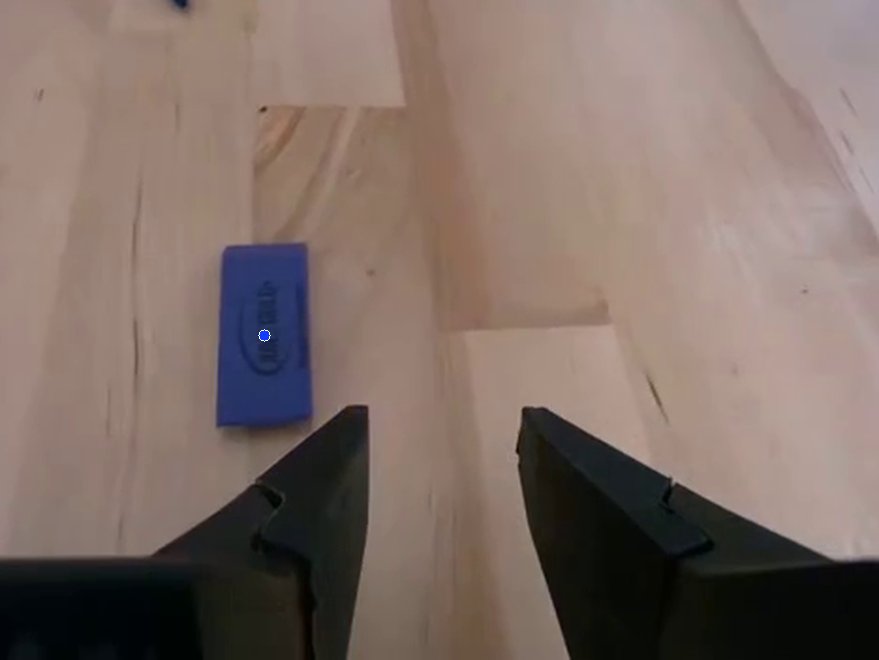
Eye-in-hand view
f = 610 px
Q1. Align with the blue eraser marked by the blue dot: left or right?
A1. Left.

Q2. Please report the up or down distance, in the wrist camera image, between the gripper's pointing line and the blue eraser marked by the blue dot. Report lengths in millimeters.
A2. Up by 4 millimeters.

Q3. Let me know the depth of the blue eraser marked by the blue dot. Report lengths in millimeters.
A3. 140 millimeters.

